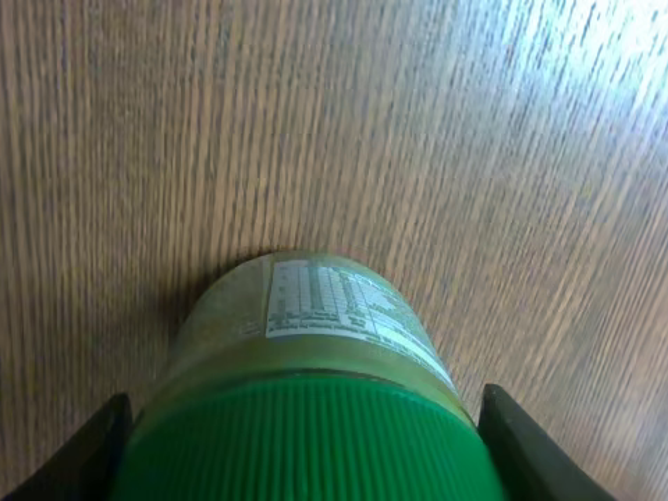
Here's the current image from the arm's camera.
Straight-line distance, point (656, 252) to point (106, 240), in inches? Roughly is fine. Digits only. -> 6
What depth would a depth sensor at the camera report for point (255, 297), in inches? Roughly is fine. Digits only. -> 4
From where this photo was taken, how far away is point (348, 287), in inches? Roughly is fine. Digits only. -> 4
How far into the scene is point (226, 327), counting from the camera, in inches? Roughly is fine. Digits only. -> 3
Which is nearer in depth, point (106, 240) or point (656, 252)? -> point (106, 240)
